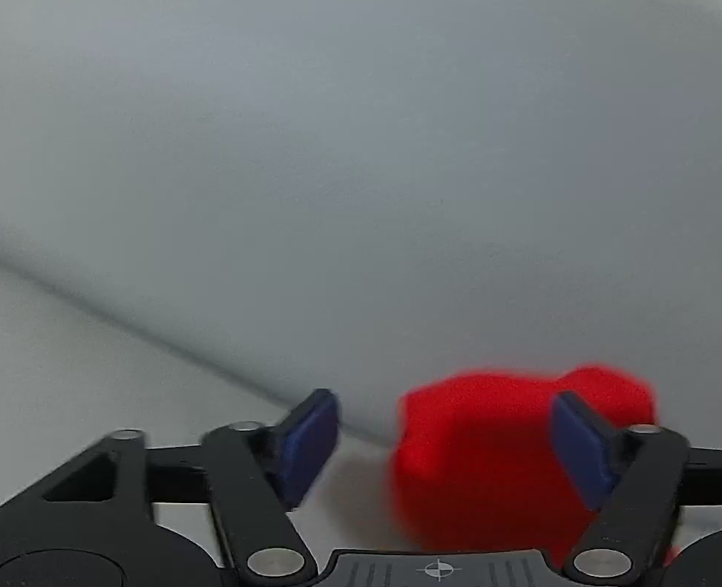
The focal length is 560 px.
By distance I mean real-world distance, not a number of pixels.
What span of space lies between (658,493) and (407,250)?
18.0 cm

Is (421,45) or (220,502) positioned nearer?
(220,502)

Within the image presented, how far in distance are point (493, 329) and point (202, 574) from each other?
0.200m

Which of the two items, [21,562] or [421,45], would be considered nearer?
[21,562]

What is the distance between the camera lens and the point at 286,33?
9.03 inches

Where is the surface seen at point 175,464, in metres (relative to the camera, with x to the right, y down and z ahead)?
(-0.035, 0.032, 0.095)

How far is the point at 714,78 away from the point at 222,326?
0.834 feet

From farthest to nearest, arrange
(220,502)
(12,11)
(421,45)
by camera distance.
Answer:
1. (12,11)
2. (421,45)
3. (220,502)

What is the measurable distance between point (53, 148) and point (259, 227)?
0.449ft

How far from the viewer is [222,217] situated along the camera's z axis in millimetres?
256

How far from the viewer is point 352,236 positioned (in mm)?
247

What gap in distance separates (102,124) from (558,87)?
0.746 feet

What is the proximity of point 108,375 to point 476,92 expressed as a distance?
0.195m

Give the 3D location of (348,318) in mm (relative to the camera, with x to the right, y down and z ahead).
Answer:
(-6, 12, 256)

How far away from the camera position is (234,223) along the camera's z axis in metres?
0.256

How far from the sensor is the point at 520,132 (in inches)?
8.71

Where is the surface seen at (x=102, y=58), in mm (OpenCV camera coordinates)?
(-142, -121, 250)

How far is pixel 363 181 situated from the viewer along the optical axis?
240 millimetres

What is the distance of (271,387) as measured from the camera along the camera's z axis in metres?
0.227

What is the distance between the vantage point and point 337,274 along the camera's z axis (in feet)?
0.828

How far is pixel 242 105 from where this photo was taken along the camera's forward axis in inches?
9.51

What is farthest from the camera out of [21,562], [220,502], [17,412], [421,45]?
[421,45]

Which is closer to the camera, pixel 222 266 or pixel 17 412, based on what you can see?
pixel 17 412
